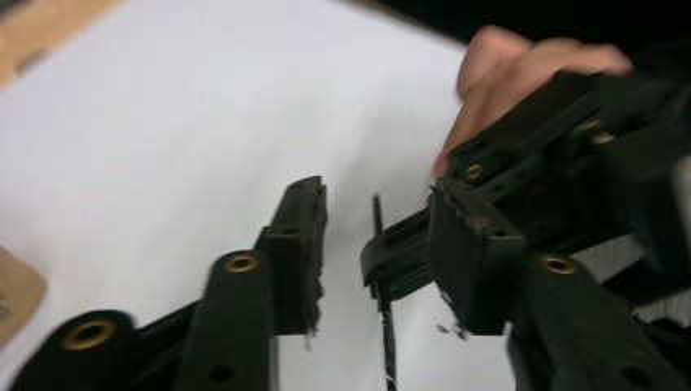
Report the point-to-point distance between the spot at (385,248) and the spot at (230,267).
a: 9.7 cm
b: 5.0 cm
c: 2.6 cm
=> a: 9.7 cm
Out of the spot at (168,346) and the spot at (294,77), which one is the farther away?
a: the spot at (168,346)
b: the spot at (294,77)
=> b: the spot at (294,77)
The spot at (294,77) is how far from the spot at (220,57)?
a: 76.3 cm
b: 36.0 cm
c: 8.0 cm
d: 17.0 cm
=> c: 8.0 cm
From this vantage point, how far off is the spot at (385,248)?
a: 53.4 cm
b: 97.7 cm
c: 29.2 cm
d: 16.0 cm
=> d: 16.0 cm
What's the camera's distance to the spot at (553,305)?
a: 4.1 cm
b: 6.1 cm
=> b: 6.1 cm
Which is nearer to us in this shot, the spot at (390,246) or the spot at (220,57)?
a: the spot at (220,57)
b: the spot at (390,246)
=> b: the spot at (390,246)
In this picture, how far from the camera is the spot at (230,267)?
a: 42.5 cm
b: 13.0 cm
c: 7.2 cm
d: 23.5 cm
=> c: 7.2 cm
